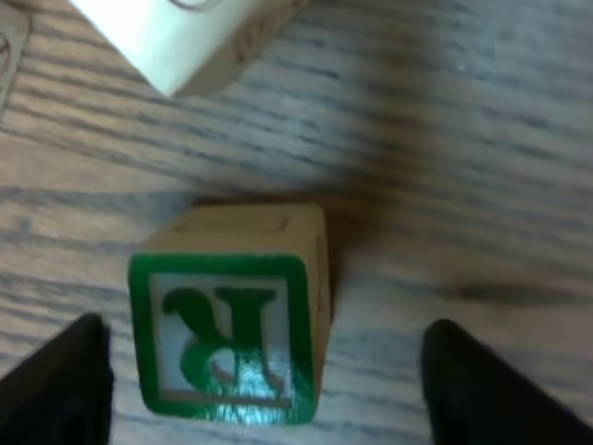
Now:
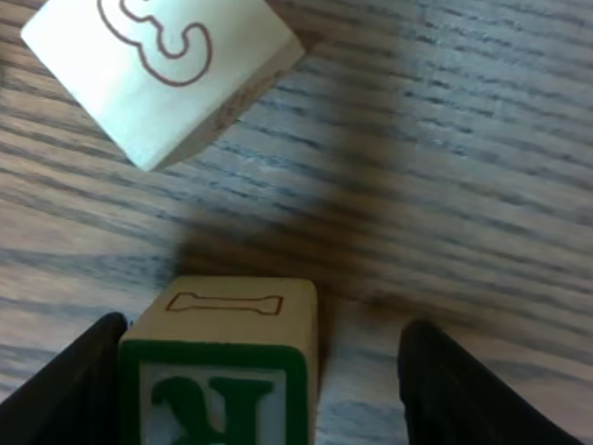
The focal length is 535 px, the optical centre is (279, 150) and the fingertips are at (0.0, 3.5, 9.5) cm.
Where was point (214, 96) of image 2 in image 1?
[230, 19]
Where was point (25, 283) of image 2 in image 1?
[64, 222]
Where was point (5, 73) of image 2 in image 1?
[34, 19]
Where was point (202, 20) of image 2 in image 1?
out of view
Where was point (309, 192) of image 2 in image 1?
[331, 124]
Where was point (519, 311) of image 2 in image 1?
[547, 237]
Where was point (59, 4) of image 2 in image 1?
out of view
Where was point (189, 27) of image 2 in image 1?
out of view
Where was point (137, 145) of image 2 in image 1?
[158, 72]
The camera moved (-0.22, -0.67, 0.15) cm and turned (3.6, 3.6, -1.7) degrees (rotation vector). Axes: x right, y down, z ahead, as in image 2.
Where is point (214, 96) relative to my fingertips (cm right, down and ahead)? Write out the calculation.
Same point in image 1: (230, 19)
Lens distortion: small
Corrected for the turn = (230, 19) rotated by (-3.6, -3.6, 1.7) degrees = (200, 51)
Shift in y = 51 - 96 = -45 px
Pixels from centre = 51 - 150 = -99 px
Depth = (focal length * move down - pixels from centre * move ahead) / shift = (535 * (-0.67) - (-99) * 0.15) / (-45) = (-358.45 - (-14.85)) / (-45) = -343.6 / (-45) = 7.6 cm
Right of the camera = (x - centre x) * depth / focal length = (214 - 279) * 7.6 / 535 = -0.9 cm
Down from the camera = (y - centre y) * depth / focal length = (96 - 150) * 7.6 / 535 = -0.8 cm
Offset = (right, down, depth) - fingertips = (-0.9, -0.8, 7.6) - (0.0, 3.5, 9.5) = (-0.9, -4.3, -1.9) cm
If I closed now, would that point be between the fingertips? no
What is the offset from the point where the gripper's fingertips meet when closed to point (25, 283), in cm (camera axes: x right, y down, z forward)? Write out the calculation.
Same point in image 1: (64, 222)
Lens distortion: small
Corrected for the turn = (64, 222) rotated by (-3.6, -3.6, 1.7) degrees = (19, 252)
Shift in y = 252 - 283 = -31 px
Pixels from centre = 252 - 150 = 102 px
Depth = (focal length * move down - pixels from centre * move ahead) / shift = (535 * (-0.67) - 102 * 0.15) / (-31) = (-358.45 - 15.3) / (-31) = -373.75 / (-31) = 12.1 cm
Right of the camera = (x - centre x) * depth / focal length = (25 - 279) * 12.1 / 535 = -5.7 cm
Down from the camera = (y - centre y) * depth / focal length = (283 - 150) * 12.1 / 535 = 3.0 cm
Offset = (right, down, depth) - fingertips = (-5.7, 3.0, 12.1) - (0.0, 3.5, 9.5) = (-5.7, -0.5, 2.6) cm
If I closed now, would that point be between the fingertips? no
